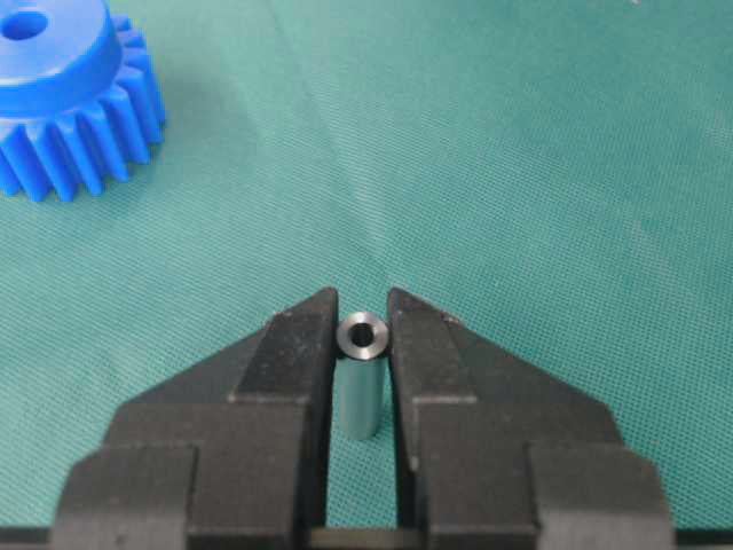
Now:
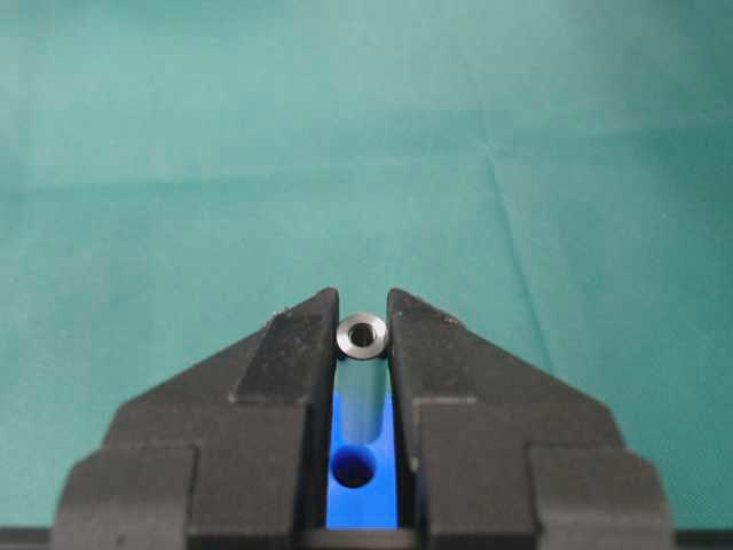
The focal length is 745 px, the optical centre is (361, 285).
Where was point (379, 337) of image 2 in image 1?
moved
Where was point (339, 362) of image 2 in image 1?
moved
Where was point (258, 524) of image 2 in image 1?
on the gripper
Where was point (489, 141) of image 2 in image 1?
out of view
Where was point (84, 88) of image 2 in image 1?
out of view
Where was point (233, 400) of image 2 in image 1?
on the gripper
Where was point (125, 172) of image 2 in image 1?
out of view
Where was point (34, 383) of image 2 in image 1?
out of view
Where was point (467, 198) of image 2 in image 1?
out of view
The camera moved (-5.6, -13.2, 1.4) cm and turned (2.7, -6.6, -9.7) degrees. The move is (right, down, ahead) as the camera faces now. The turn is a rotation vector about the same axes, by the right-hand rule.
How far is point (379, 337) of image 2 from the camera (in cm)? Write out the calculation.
In image 1: it moved, so can't triangulate
Depth by eye ≈ 14.1 cm
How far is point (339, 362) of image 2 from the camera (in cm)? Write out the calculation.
In image 1: it moved, so can't triangulate
Depth by eye ≈ 14.3 cm
